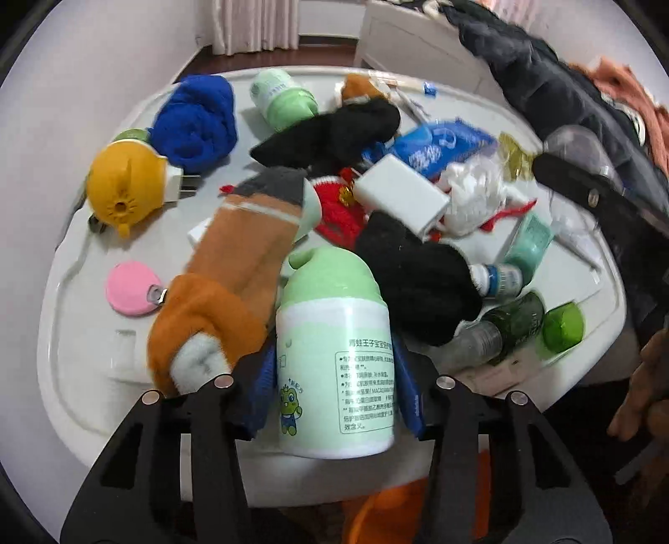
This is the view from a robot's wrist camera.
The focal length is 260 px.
Give the pixel coordinates of a green-capped lotion bottle. (Use "missing" if it's out of view.) Answer: (334, 356)
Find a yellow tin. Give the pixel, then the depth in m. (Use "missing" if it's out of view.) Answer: missing
Check whether the distance from the camera to the brown sock @ (234, 268) exceeds 0.042 meters. (Use "missing" if it's out of view.) Answer: yes
